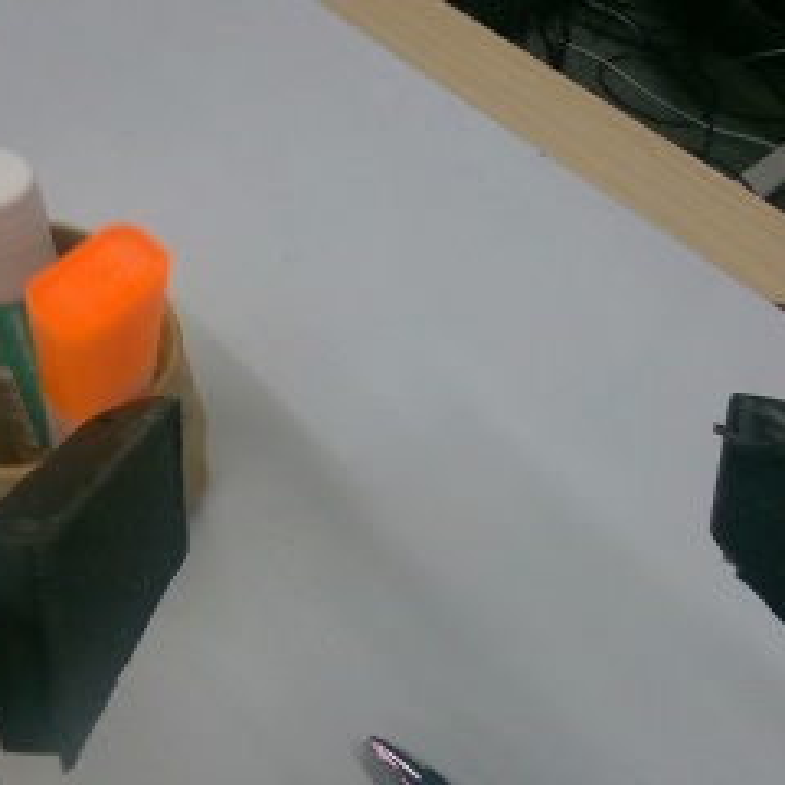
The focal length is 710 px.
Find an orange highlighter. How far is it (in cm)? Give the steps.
Position in the image: (93, 296)
Opposite edges: (33, 343), (158, 321)
Apparent size = √((158 - 33)² + (343 - 321)²) = 127 px
True size ≈ 2.0 cm
Distance from the camera = focal length × true size / apparent size = 710 × 2.0 / 127 = 11.2 cm
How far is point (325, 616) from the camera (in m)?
0.21
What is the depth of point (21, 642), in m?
0.06
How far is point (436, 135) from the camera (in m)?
0.35
